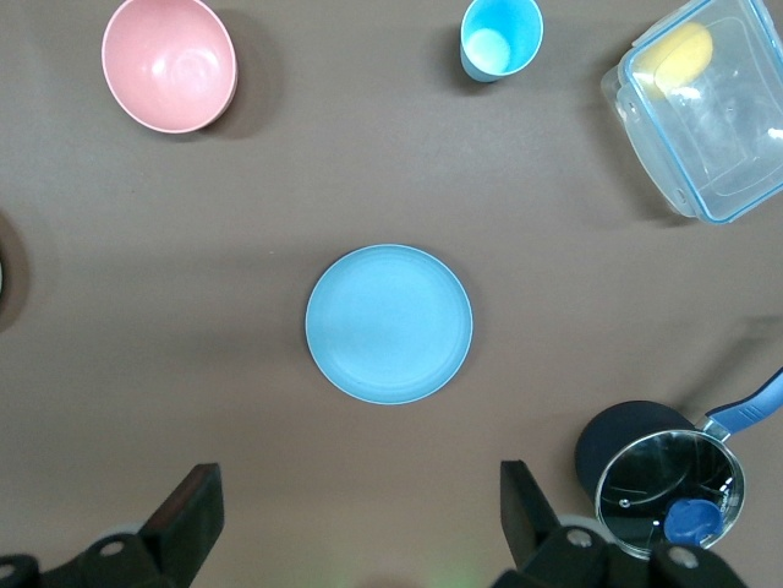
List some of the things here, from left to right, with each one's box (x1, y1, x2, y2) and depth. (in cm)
1. pink bowl: [102, 0, 237, 134]; 51.1 cm
2. blue plate: [306, 245, 472, 404]; 58.5 cm
3. blue cup: [460, 0, 543, 82]; 51.3 cm
4. clear plastic container: [602, 0, 783, 224]; 46.5 cm
5. yellow lemon: [633, 22, 713, 99]; 45.9 cm

